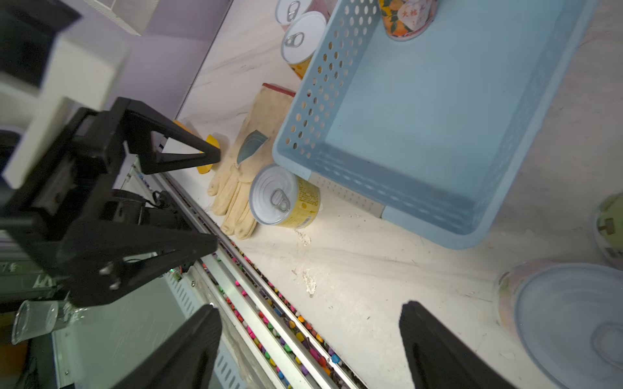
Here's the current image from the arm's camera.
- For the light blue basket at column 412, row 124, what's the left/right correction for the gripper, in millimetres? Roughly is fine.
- right 124 mm
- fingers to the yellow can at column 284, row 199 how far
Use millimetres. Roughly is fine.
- 176 mm
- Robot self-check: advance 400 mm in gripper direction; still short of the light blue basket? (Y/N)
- N
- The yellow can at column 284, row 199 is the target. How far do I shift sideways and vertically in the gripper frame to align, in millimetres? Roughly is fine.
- left 30 mm and down 39 mm
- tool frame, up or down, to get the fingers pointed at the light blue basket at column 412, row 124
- up
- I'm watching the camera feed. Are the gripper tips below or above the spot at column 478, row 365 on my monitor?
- above
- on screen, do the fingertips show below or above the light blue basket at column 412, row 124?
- below
